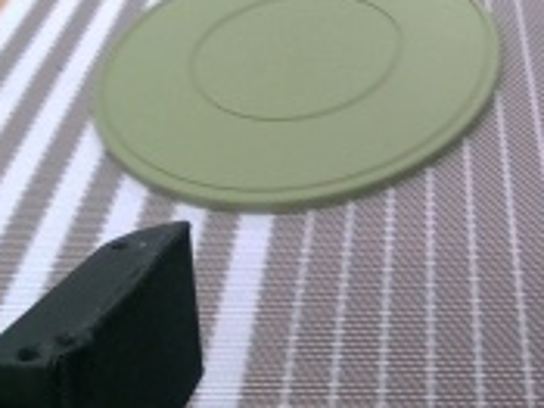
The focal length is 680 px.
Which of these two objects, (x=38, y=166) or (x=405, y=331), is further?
(x=38, y=166)

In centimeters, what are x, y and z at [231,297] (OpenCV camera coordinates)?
(-1.1, 2.8, 20.5)

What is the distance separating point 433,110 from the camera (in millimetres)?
235

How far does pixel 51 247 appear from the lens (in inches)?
9.23

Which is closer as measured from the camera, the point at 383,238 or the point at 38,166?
the point at 383,238

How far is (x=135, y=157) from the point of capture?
249 mm

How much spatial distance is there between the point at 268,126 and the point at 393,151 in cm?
4.7

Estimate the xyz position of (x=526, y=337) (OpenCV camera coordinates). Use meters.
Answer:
(0.069, 0.036, 0.174)

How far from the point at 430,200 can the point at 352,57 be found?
0.078 m

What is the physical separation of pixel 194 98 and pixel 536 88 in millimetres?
128

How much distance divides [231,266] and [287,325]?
2.9 cm

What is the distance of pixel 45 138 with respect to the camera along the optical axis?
10.78 inches

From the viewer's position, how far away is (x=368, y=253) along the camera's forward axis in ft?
0.670

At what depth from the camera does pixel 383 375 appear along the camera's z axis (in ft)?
0.579

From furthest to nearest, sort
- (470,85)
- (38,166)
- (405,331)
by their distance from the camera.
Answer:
(38,166)
(470,85)
(405,331)

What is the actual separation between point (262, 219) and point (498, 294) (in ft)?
0.262

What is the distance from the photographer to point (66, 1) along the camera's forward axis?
1.124 ft

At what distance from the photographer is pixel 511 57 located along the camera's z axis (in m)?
0.253

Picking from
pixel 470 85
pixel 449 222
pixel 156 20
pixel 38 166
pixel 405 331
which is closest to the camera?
pixel 405 331

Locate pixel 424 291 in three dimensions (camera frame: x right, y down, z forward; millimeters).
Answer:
(44, 25, 191)

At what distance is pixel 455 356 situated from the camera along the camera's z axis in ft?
0.575

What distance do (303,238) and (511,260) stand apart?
0.213 feet
